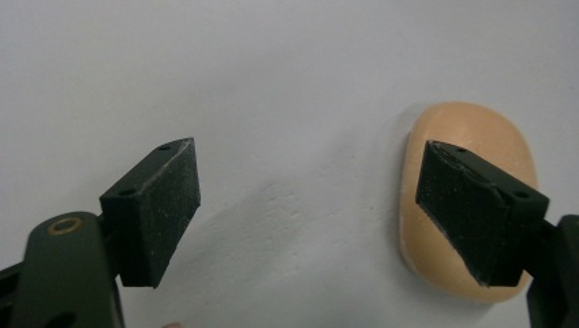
Prompt: Is point (408, 207) further away from the camera than point (339, 105)? Write 1 for yes and 0 for no.
Response: 0

Prompt: Estimate depth: point (104, 280). (Unit: metres) Round it.
Response: 0.05

Prompt: How do point (433, 253) and point (243, 141) compare, which is closer to the camera?
Response: point (433, 253)

Prompt: Say which is nearer to the lens: point (190, 29) or point (23, 120).
Response: point (23, 120)

Prompt: What's the straight distance from point (23, 120) over to point (408, 207) (metres)? Round it.
Response: 0.18

Prompt: For the log: distance between point (190, 29) and point (433, 253) (metres)? Round it.
Response: 0.17

